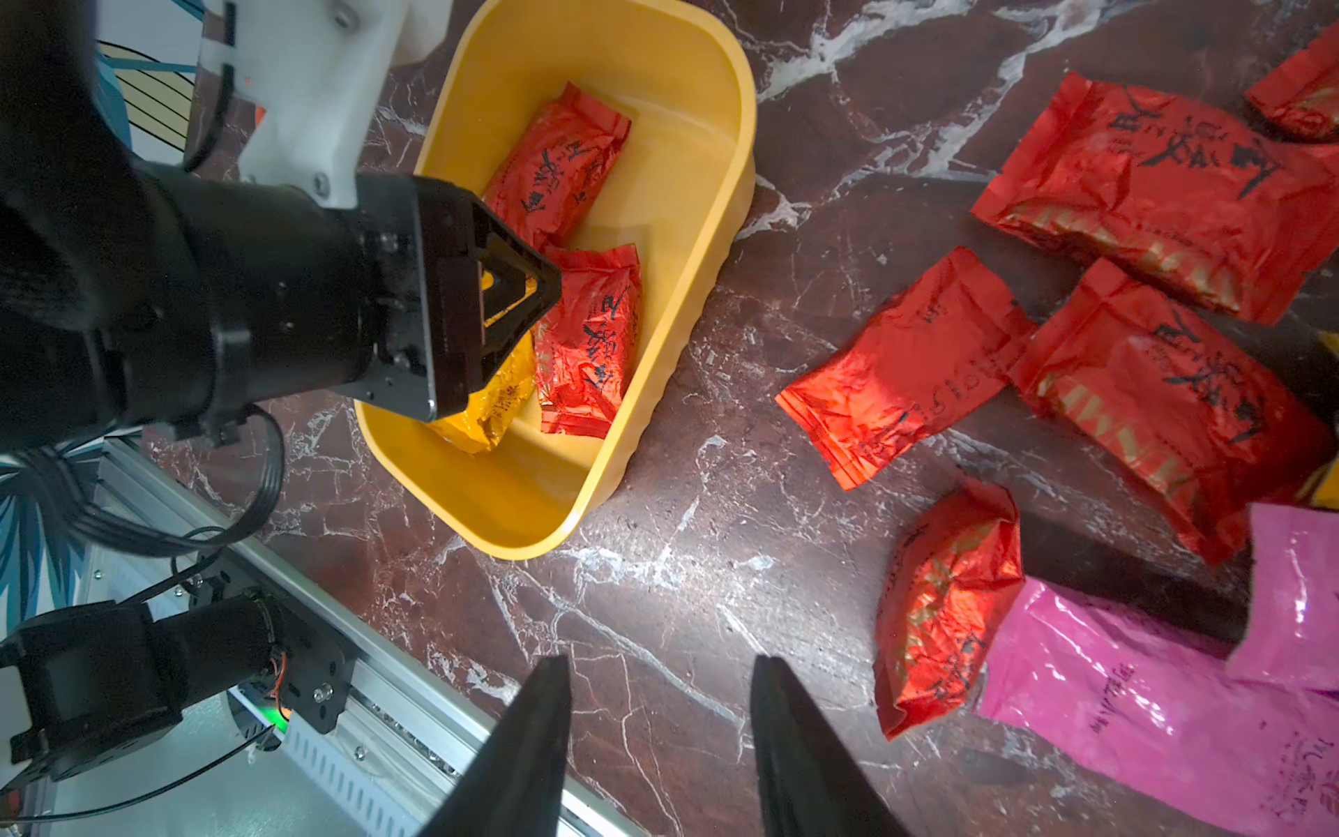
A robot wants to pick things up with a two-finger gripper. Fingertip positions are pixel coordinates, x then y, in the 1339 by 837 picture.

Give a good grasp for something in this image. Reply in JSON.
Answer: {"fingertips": [[872, 560], [1003, 627]]}

